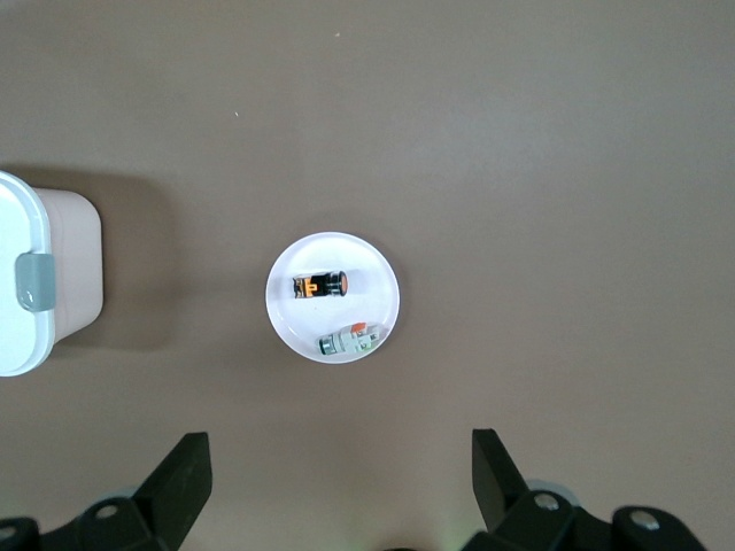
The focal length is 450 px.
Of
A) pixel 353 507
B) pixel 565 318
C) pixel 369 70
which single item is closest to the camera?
pixel 369 70

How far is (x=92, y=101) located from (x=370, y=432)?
608mm

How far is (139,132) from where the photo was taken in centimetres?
60.6

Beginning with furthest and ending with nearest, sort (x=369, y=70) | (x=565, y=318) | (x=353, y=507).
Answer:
(x=353, y=507) → (x=565, y=318) → (x=369, y=70)

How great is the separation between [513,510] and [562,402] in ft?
1.951

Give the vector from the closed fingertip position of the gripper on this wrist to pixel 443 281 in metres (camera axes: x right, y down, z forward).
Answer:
(0.113, -0.054, 0.451)

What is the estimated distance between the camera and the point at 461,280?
613 mm

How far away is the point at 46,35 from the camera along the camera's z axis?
1.943 feet

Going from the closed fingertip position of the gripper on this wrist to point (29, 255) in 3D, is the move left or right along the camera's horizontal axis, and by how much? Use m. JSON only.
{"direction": "left", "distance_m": 0.362}

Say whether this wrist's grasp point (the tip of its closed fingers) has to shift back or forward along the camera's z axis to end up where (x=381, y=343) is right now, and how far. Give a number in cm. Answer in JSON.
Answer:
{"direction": "forward", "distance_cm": 45.3}

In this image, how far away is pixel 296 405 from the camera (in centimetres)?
66.0

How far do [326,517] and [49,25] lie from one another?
0.803 metres

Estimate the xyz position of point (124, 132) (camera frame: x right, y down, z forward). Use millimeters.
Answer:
(-338, -200, 607)

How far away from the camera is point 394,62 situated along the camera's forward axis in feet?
1.871

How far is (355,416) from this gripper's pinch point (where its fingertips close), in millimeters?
514

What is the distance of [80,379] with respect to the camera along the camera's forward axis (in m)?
0.674

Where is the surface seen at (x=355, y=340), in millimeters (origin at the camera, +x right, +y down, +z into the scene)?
(-20, 86, 611)

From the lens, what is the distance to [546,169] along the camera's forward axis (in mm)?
581

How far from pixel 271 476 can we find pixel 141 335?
0.291 m

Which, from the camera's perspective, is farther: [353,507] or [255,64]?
[353,507]

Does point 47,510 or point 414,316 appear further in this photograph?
point 47,510

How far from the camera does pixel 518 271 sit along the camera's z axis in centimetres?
60.6

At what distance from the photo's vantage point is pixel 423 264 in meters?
0.613

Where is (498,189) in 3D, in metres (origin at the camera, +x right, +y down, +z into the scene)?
(0.171, -0.116, 0.589)

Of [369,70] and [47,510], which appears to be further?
[47,510]

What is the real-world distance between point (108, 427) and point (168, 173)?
404mm

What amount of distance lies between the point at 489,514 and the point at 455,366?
51.8cm
